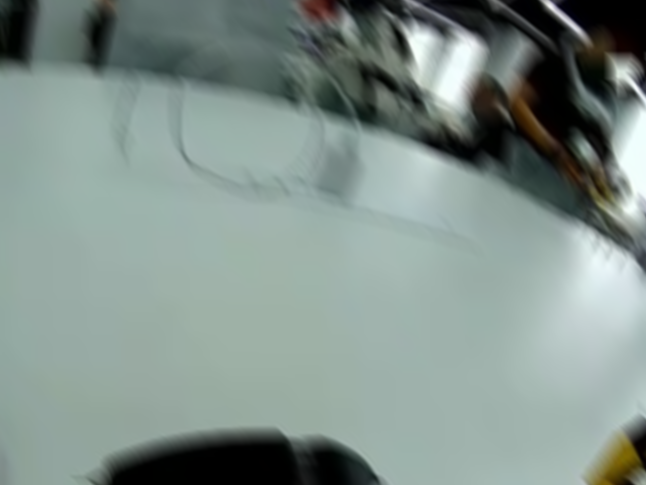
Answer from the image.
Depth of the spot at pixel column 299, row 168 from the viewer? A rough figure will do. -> 0.60 meters
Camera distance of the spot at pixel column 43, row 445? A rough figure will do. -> 0.15 meters
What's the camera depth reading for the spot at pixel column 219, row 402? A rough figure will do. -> 0.21 meters
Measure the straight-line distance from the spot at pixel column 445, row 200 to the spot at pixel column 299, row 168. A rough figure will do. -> 0.29 meters
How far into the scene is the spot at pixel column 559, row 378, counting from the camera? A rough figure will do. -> 0.36 meters
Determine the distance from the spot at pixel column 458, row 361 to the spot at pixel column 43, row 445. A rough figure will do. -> 0.27 meters
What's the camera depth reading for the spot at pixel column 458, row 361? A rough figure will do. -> 0.32 meters
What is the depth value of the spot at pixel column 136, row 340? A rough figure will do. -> 0.22 meters
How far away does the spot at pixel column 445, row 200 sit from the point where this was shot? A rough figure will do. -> 0.77 meters
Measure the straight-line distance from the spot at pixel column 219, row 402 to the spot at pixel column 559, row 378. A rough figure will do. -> 0.31 meters
